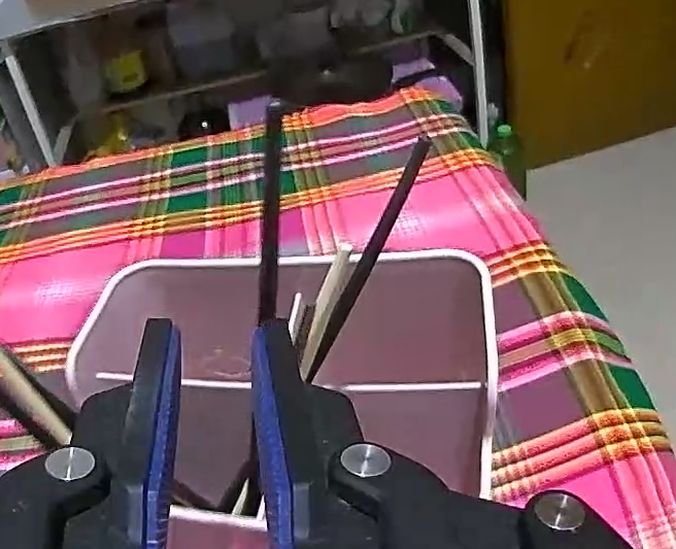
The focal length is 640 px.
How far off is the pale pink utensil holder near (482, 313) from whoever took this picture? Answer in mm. About 211mm from the camera.
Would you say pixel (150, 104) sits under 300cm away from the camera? Yes.
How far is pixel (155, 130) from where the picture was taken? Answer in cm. Looks like 163.6cm.
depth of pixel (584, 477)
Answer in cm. Roughly 28.6cm from the viewpoint.
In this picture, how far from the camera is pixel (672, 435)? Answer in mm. Around 1056mm.
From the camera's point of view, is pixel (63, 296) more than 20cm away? Yes.
